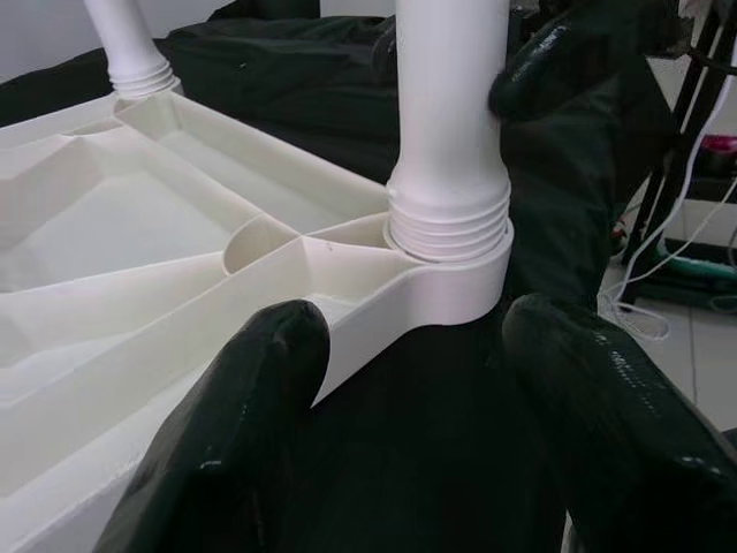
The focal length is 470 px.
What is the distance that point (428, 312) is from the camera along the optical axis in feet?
0.718

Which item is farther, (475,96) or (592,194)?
(592,194)

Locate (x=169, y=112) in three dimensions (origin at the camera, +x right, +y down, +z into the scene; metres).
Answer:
(-0.170, -0.138, 0.394)

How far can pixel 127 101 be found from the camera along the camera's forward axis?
0.387 meters

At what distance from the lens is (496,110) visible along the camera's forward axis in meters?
0.178

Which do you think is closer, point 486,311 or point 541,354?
point 541,354

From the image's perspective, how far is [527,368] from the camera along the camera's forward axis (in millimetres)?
87

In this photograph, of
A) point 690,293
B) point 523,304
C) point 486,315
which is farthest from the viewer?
point 690,293

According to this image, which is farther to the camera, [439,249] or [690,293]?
[690,293]

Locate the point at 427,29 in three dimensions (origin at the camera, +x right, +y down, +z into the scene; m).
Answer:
(0.020, -0.086, 0.163)

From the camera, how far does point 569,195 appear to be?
1.081 feet

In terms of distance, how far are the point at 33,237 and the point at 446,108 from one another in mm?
259

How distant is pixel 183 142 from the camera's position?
0.384 metres

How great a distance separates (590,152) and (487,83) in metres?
0.242

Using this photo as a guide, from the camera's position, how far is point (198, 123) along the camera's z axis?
0.370 metres

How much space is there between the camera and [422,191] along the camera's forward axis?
0.201 meters

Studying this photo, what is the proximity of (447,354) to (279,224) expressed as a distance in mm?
101

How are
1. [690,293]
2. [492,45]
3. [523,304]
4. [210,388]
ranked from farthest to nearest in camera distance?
1. [690,293]
2. [492,45]
3. [523,304]
4. [210,388]

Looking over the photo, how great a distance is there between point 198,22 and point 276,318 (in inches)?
28.17

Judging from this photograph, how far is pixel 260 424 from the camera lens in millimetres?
62

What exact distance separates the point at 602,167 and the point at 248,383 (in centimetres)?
36.6

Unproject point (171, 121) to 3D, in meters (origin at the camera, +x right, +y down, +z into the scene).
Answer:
(-0.170, -0.131, 0.396)

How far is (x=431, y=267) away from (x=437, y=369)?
44 millimetres
